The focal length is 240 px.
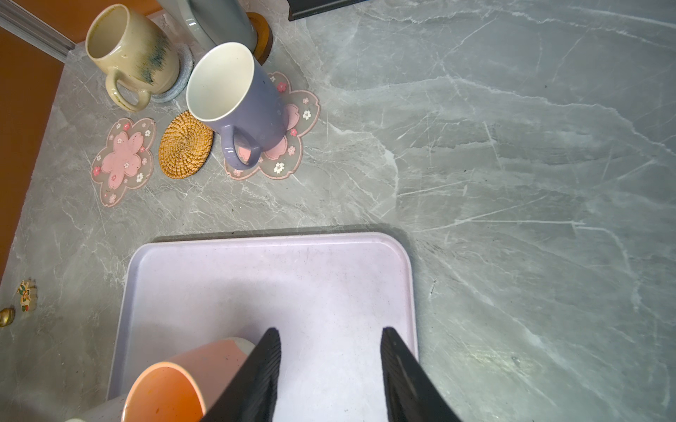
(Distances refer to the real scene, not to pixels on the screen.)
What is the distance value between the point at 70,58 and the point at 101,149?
0.311m

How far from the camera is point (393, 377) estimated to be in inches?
3.06

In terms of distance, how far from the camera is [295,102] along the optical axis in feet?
1.055

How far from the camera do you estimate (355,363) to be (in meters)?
0.233

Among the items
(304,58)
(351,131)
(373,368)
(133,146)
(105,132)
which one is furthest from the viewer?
(105,132)

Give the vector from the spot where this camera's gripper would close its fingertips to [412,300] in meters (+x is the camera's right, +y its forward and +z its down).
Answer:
(0.075, 0.123, 0.031)

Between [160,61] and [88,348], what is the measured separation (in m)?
0.410

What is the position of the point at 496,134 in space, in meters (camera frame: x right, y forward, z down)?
(0.167, 0.238, -0.067)

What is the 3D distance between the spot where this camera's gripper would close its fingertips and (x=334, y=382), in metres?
0.180

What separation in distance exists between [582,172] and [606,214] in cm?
3.7

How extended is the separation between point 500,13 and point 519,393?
0.351 metres

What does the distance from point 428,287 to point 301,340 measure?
0.466ft

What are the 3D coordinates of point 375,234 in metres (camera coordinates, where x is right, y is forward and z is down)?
(0.045, 0.239, 0.026)

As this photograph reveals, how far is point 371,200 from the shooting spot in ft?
0.865

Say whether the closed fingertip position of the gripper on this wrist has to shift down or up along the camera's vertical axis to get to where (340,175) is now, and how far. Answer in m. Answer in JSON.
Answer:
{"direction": "up", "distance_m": 0.084}

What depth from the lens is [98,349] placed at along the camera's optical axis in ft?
1.120

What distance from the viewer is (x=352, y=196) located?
0.891ft

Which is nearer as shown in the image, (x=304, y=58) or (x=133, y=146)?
(x=304, y=58)

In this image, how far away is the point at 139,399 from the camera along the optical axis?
0.198 metres

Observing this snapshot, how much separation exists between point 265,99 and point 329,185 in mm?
112

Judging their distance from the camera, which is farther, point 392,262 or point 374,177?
point 374,177

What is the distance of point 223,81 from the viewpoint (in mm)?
285

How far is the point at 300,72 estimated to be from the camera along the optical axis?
332 mm

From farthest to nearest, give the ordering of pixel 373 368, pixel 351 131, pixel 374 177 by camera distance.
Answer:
pixel 351 131, pixel 374 177, pixel 373 368

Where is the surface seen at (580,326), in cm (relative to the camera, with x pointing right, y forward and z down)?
(20.1, 19.0, 9.1)

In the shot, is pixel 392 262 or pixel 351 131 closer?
pixel 392 262

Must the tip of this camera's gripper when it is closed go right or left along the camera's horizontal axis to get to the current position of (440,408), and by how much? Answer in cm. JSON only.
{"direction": "right", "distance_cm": 2.7}
